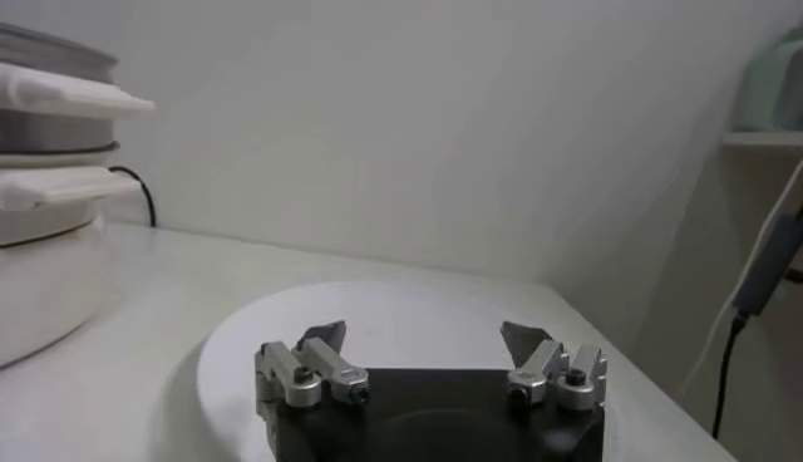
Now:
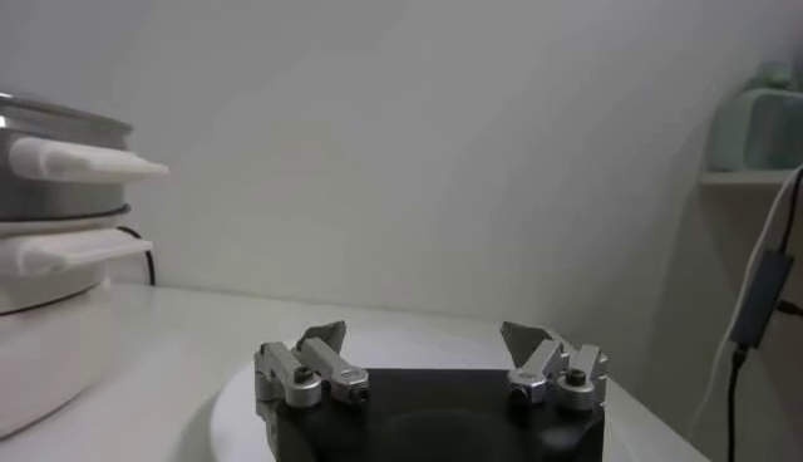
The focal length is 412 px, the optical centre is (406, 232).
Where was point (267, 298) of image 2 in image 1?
[268, 244]
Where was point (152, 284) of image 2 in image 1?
[153, 225]
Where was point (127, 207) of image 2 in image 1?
[115, 145]
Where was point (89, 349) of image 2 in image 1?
[83, 287]
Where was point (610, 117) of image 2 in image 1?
[632, 68]
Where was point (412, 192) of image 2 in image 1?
[416, 142]
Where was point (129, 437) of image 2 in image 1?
[123, 373]
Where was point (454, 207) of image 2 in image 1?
[460, 159]
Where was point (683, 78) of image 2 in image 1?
[717, 26]
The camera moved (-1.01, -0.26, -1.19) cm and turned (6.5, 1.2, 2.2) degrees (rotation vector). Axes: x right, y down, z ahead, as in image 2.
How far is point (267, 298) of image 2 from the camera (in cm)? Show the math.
In image 1: (268, 244)
Lens distortion: small
Corrected for the turn = (268, 244) rotated by (-6.5, -1.2, -2.2) degrees = (258, 297)
Parallax in x = 258 − 267 = -9 px, too small to triangulate
Depth by eye ≈ 63.6 cm
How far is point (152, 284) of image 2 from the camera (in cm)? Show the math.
In image 1: (153, 225)
Lens distortion: small
Corrected for the turn = (153, 225) rotated by (-6.5, -1.2, -2.2) degrees = (140, 282)
Parallax in x = 140 − 152 = -12 px
Pixels from centre = 140 − 406 = -266 px
Depth = (focal length × move right − pixels from centre × move ahead) ÷ parallax = (412 × (-1.01) − (-266) × (-1.19)) ÷ (-12) = (-416.12 − 316.54) ÷ (-12) = -732.66 ÷ (-12) = 61.1 cm
